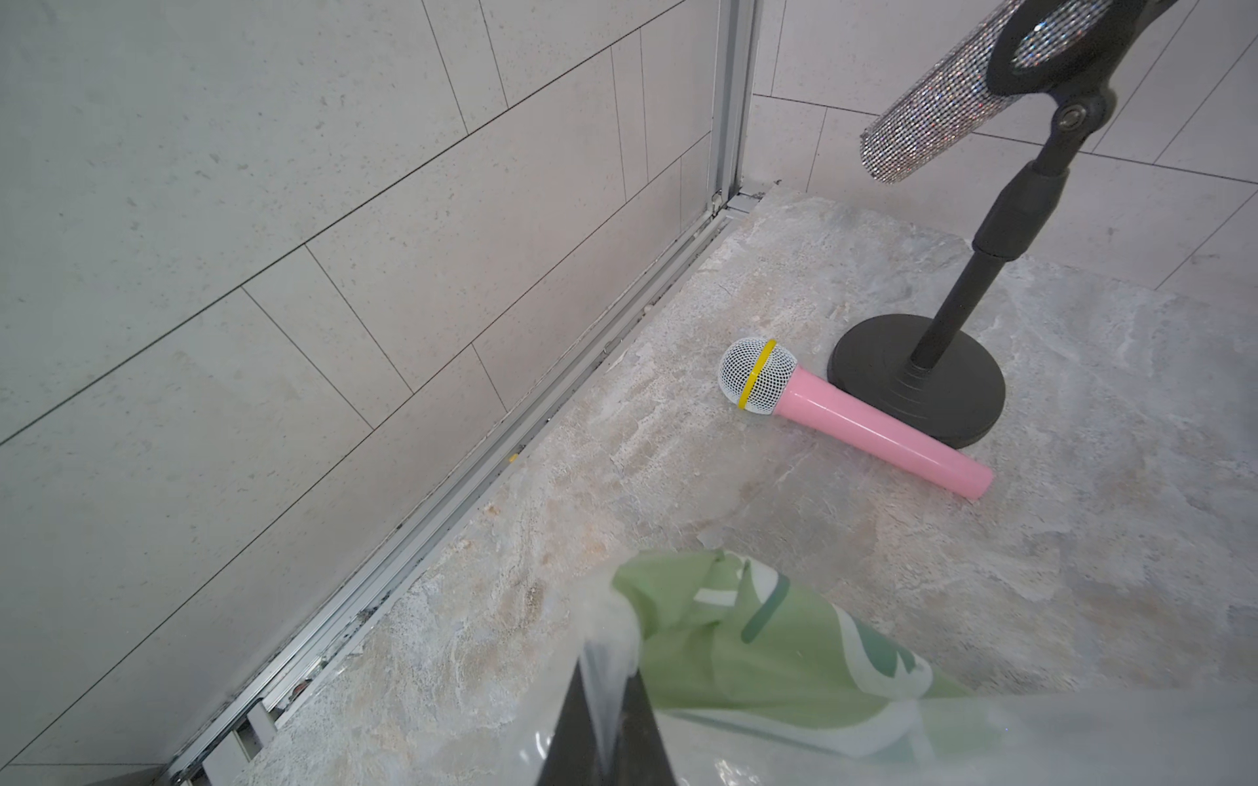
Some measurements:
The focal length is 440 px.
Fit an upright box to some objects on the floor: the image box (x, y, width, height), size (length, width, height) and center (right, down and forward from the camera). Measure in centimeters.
pink toy microphone: [719, 337, 274, 163], [17.0, 3.4, 4.7], [14.0, 1.9, 29.3] cm

